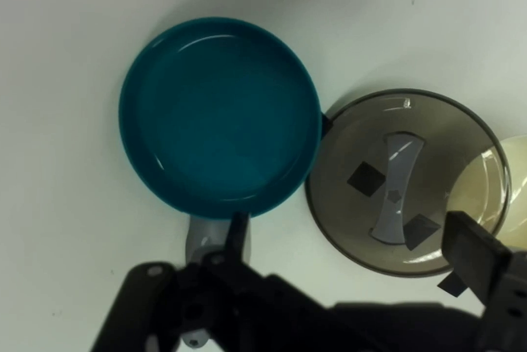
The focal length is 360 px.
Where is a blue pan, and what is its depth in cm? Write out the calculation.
Pixel: (221, 115)
Edge pixels: (119, 118), (321, 118)
Span in pixels = 321 - 119 = 202 px
Actual span ≈ 11.6 cm
Distance = focal length * actual span / span in pixels = 360 * 11.6 / 202 = 20.7 cm
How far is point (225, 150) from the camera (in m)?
0.23
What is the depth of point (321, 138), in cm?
22.3
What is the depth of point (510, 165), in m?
0.23
